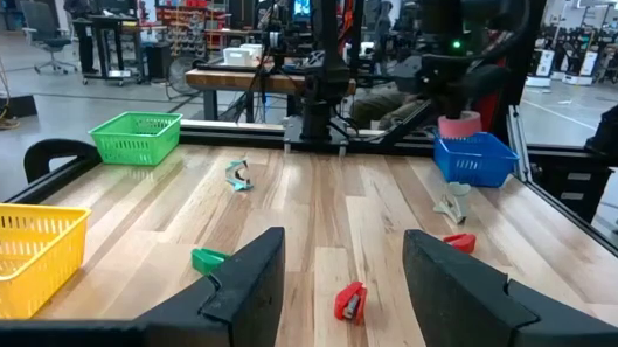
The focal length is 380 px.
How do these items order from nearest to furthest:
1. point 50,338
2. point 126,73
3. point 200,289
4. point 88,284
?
point 50,338
point 200,289
point 88,284
point 126,73

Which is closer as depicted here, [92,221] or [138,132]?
[92,221]

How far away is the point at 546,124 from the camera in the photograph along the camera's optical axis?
113.45 inches

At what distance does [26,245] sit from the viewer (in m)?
0.376

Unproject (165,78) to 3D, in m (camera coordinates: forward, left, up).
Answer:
(3.977, 1.496, 0.982)

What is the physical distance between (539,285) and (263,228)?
0.311 metres

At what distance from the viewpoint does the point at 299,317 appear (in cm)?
32.7

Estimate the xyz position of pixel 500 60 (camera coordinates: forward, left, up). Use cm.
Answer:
(66.7, -33.8, 19.9)

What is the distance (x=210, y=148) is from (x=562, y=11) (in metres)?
4.387

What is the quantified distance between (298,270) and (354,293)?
7.5cm

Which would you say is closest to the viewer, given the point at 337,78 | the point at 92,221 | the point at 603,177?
the point at 92,221

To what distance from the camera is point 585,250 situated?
45.2 centimetres

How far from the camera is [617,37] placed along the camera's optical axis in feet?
11.996

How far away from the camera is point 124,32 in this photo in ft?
12.467

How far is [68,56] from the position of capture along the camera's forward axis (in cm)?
448.3

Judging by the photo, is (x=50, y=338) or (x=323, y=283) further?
(x=323, y=283)

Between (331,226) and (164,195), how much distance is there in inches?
9.53

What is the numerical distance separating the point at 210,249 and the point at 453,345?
373 millimetres

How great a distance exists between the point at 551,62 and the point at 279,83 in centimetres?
368.0

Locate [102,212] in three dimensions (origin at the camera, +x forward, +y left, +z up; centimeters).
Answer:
(48.2, 26.4, -5.0)

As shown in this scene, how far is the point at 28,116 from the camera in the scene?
360.7 centimetres

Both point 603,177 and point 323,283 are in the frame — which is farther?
point 603,177

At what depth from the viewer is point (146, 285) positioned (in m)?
0.355
